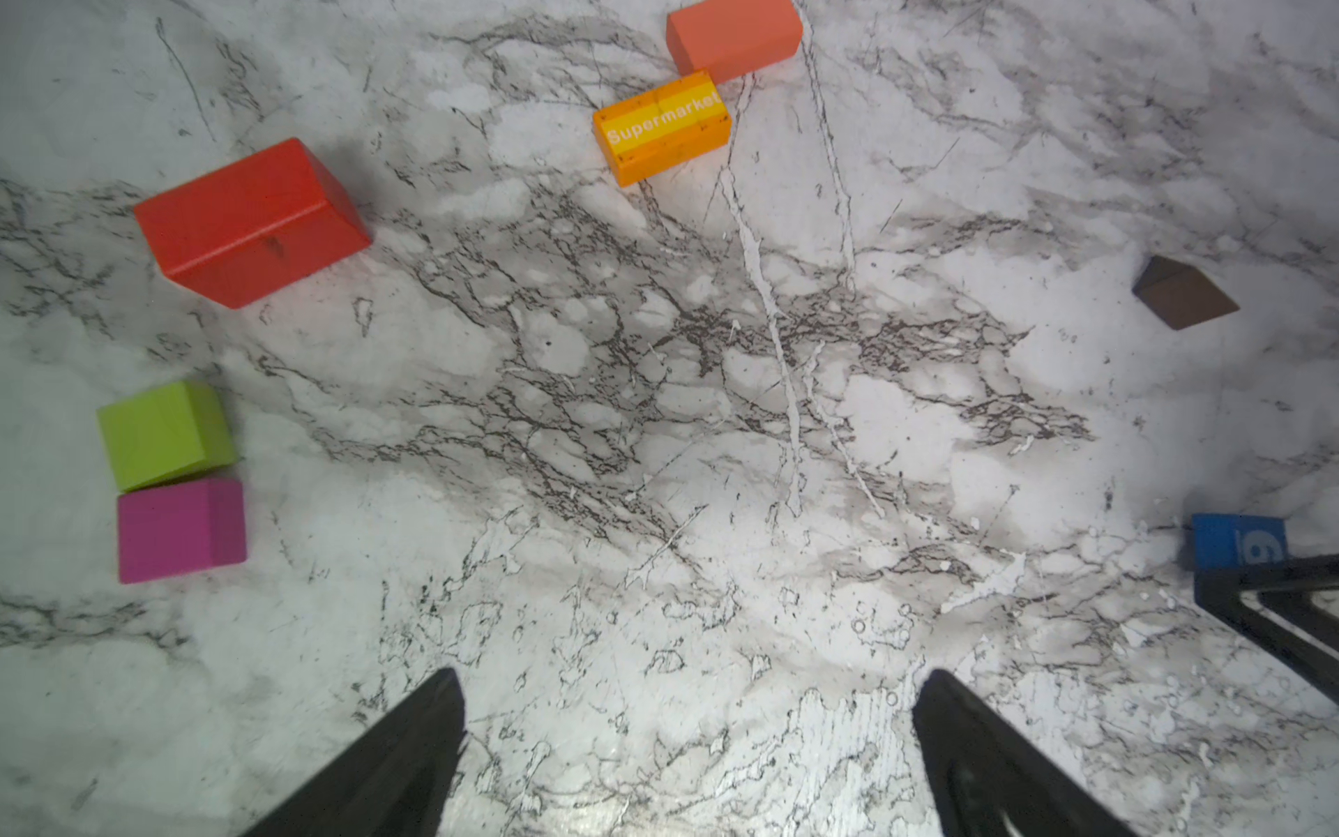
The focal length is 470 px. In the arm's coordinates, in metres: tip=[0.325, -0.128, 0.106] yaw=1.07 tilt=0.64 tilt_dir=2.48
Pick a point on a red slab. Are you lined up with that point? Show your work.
Red slab: pixel (244, 231)
Where the gripper would land, going straight down: (654, 604)
Offset right in the image ~ -0.152 m
Offset up in the image ~ 0.130 m
Image right, in the arm's axes = (cos(yaw), sin(yaw)) = (cos(1.07), sin(1.07)) = (0.480, 0.877)
Image up, in the arm's axes = (-sin(yaw), cos(yaw)) = (-0.877, 0.480)
Move = offset right * image right + offset up * image up = -0.152 * (0.480, 0.877) + 0.130 * (-0.877, 0.480) = (-0.187, -0.071) m
Goal = tip + move = (0.325, -0.128) + (-0.187, -0.071) = (0.138, -0.199) m
Distance to move = sqrt((-0.187)**2 + (-0.071)**2) = 0.200 m
Lined up (within 0.02 m)? 0.200 >= 0.02, so no
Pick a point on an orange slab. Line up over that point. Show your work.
Orange slab: pixel (722, 36)
Where the gripper would land, going straight down: (654, 604)
Offset right in the image ~ 0.029 m
Offset up in the image ~ 0.242 m
Image right, in the arm's axes = (cos(yaw), sin(yaw)) = (cos(1.07), sin(1.07)) = (0.480, 0.877)
Image up, in the arm's axes = (-sin(yaw), cos(yaw)) = (-0.877, 0.480)
Move = offset right * image right + offset up * image up = 0.029 * (0.480, 0.877) + 0.242 * (-0.877, 0.480) = (-0.198, 0.142) m
Goal = tip + move = (0.325, -0.128) + (-0.198, 0.142) = (0.127, 0.014) m
Distance to move = sqrt((-0.198)**2 + 0.142**2) = 0.244 m
Lined up before moving (within 0.02 m)? 0.244 >= 0.02, so no
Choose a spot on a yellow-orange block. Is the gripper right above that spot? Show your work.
Yellow-orange block: pixel (667, 126)
Where the gripper would land, going straight down: (654, 604)
Offset right in the image ~ 0.003 m
Offset up in the image ~ 0.196 m
Image right, in the arm's axes = (cos(yaw), sin(yaw)) = (cos(1.07), sin(1.07)) = (0.480, 0.877)
Image up, in the arm's axes = (-sin(yaw), cos(yaw)) = (-0.877, 0.480)
Move = offset right * image right + offset up * image up = 0.003 * (0.480, 0.877) + 0.196 * (-0.877, 0.480) = (-0.170, 0.097) m
Goal = tip + move = (0.325, -0.128) + (-0.170, 0.097) = (0.155, -0.031) m
Distance to move = sqrt((-0.170)**2 + 0.097**2) = 0.196 m
Lined up (within 0.02 m)? 0.196 >= 0.02, so no
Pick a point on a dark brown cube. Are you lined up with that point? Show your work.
Dark brown cube: pixel (1174, 289)
Where the gripper would land, going straight down: (654, 604)
Offset right in the image ~ 0.249 m
Offset up in the image ~ 0.133 m
Image right, in the arm's axes = (cos(yaw), sin(yaw)) = (cos(1.07), sin(1.07)) = (0.480, 0.877)
Image up, in the arm's axes = (-sin(yaw), cos(yaw)) = (-0.877, 0.480)
Move = offset right * image right + offset up * image up = 0.249 * (0.480, 0.877) + 0.133 * (-0.877, 0.480) = (0.003, 0.282) m
Goal = tip + move = (0.325, -0.128) + (0.003, 0.282) = (0.328, 0.154) m
Distance to move = sqrt(0.003**2 + 0.282**2) = 0.282 m
Lined up (within 0.02 m)? 0.282 >= 0.02, so no
